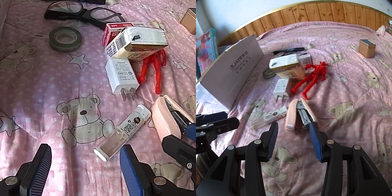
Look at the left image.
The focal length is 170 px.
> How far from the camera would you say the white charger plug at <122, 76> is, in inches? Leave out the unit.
7.7
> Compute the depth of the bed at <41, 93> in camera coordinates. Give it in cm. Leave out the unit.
18.9
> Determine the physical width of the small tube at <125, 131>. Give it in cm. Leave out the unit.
2.0
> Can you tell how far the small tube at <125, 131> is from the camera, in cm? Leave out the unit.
17.6
